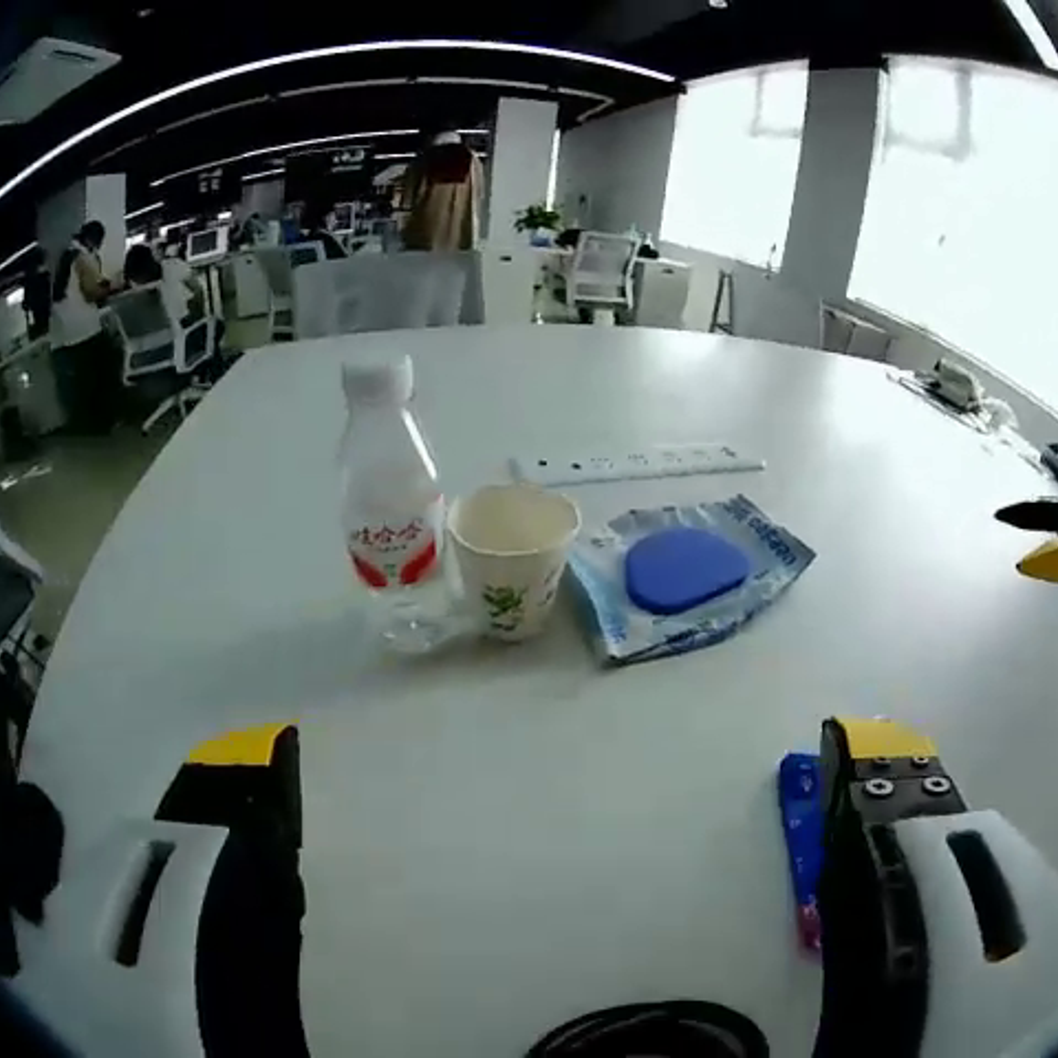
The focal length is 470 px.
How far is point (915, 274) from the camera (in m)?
1.713
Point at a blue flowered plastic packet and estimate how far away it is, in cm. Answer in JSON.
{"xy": [631, 633], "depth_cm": 29.4}
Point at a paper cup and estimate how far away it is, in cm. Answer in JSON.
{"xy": [510, 530], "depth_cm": 28.4}
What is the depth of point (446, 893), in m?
0.163
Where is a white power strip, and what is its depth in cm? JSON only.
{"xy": [666, 461], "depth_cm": 49.9}
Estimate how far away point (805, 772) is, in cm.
21.7
